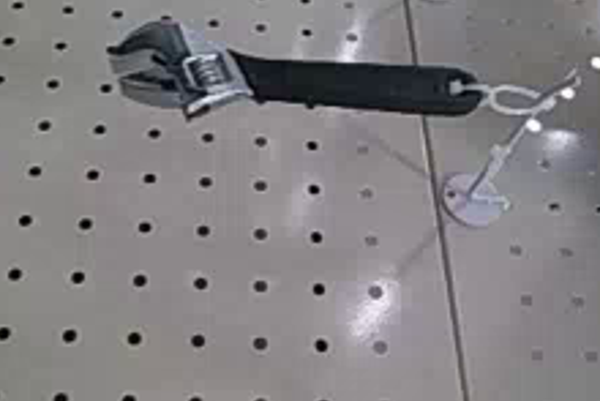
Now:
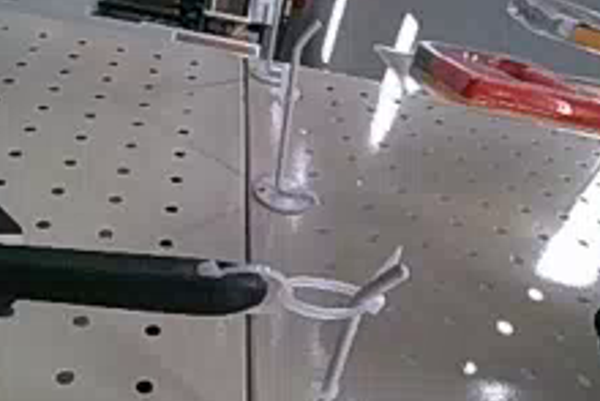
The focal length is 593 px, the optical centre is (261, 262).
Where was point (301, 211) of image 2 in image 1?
[449, 0]
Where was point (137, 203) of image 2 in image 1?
[322, 2]
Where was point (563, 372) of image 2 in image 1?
out of view
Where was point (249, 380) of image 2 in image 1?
[427, 143]
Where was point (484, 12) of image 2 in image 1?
out of view
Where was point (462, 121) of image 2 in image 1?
out of view
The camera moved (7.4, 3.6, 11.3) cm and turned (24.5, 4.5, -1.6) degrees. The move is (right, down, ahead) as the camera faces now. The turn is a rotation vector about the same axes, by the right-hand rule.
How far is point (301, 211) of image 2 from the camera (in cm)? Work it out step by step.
Match in image 1: (449, 0)
Lens distortion: small
With the camera's turn undone = (449, 0) rotated by (-24.5, -4.5, 1.6) degrees = (388, 275)
Disparity in x = 388 - 301 = 87 px
Pixels from centre = 388 - 261 = 127 px
Depth = (focal length * move right - pixels from centre * move ahead) / disparity = (593 * 7.4 - 127 * 11.3) / 87 = (4388.2 - 1435.1) / 87 = 2953.1 / 87 = 33.9 cm
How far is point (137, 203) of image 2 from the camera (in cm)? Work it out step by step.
Match in image 1: (322, 2)
Lens distortion: small
With the camera's turn undone = (322, 2) rotated by (-24.5, -4.5, 1.6) degrees = (275, 272)
Disparity in x = 275 - 137 = 138 px
Pixels from centre = 275 - 261 = 14 px
Depth = (focal length * move right - pixels from centre * move ahead) / disparity = (593 * 7.4 - 14 * 11.3) / 138 = (4388.2 - 158.2) / 138 = 4230 / 138 = 30.7 cm
